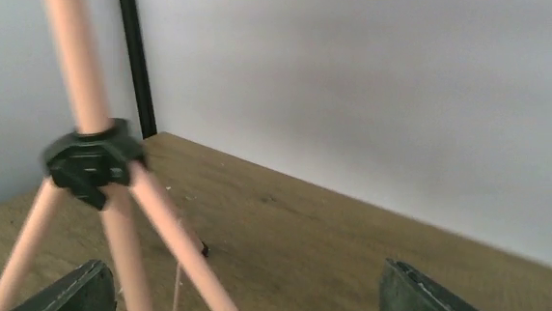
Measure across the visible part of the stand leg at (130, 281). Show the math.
True span ≈ 1.9 cm
Endpoints: (120, 284), (146, 278)
Span in the image = √((146 - 120)² + (284 - 278)²) = 27 px
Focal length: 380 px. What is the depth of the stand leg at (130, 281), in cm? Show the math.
Distance = focal length · true span / span in the image = 380 · 1.9 / 27 = 26.7 cm
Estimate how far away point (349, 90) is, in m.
0.577
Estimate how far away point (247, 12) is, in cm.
65.1
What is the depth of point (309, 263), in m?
0.504
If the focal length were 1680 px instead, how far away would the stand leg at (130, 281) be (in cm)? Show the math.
Distance = focal length · true span / span in the image = 1680 · 1.9 / 27 = 118.2 cm
